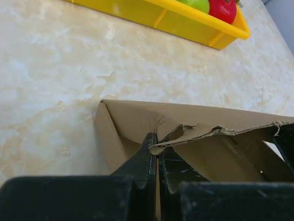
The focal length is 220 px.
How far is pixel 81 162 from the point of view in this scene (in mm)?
210

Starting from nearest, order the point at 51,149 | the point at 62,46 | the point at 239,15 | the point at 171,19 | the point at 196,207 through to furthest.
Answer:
1. the point at 196,207
2. the point at 51,149
3. the point at 62,46
4. the point at 171,19
5. the point at 239,15

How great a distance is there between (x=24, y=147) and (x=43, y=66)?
0.089 metres

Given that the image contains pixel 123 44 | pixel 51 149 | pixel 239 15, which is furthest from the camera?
pixel 239 15

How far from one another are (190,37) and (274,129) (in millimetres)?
218

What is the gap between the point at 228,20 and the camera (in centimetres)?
38.3

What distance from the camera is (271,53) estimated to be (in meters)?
0.573

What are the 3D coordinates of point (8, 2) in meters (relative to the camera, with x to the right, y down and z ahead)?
(-0.154, -0.120, 0.246)

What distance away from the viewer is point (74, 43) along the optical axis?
266mm

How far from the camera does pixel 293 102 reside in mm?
509

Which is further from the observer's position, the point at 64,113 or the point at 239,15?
the point at 239,15

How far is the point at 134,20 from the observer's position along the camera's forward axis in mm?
331

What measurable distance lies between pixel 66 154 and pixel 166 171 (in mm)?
150

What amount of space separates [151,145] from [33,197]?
8.7 centimetres

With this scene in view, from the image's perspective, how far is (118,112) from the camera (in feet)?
0.671

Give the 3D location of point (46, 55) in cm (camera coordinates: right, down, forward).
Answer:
(-11.0, -6.0, 24.1)

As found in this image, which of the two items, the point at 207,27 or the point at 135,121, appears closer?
the point at 135,121

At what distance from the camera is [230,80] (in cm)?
40.8

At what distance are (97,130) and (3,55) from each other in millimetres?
117

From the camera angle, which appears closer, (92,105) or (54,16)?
(92,105)

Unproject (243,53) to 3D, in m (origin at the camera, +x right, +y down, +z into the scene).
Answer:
(0.220, -0.130, 0.485)

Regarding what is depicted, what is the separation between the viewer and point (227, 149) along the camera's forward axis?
0.928ft
